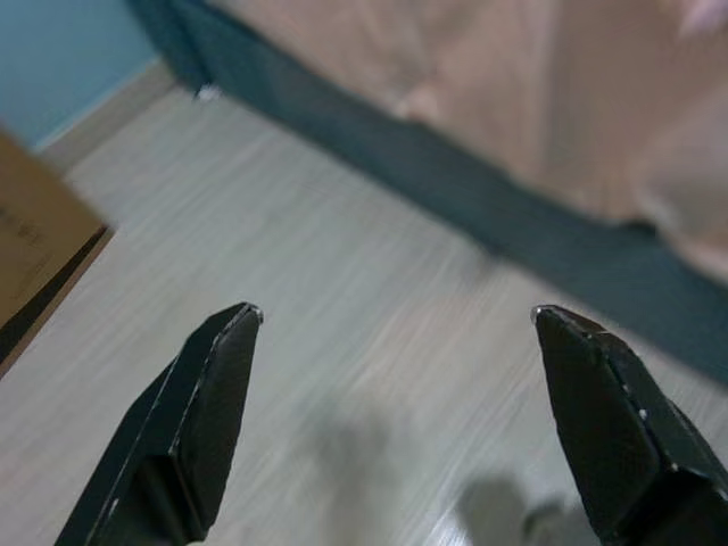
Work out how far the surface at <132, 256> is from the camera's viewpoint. I'd say 80.0 centimetres.
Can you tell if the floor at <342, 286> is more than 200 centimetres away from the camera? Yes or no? no
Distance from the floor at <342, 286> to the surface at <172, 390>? About 64.6 centimetres.
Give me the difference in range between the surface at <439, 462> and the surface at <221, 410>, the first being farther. The gap is 48.7 centimetres.
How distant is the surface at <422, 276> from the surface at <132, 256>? Around 50.1 centimetres, point to point.
